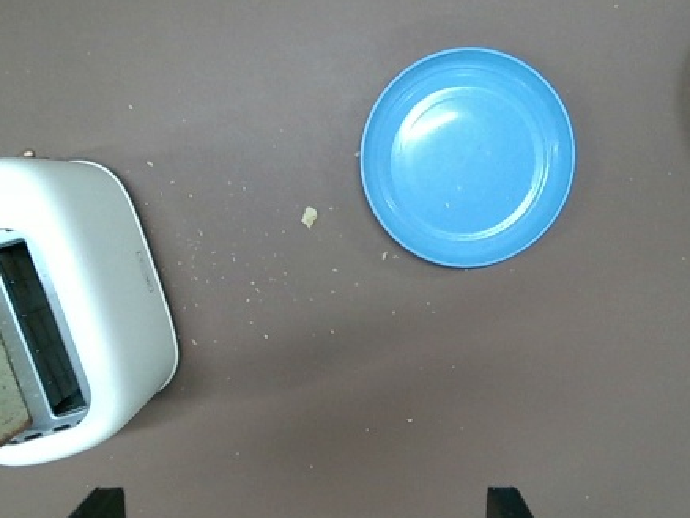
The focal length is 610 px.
Q: After a quarter turn to the right, which edge would the toaster seen at column 49, row 235 be closer to, the bottom or top?
A: top
Q: Should a centred tool travel towards or away from the right side of the frame to grab the blue plate seen at column 470, row 151?
A: towards
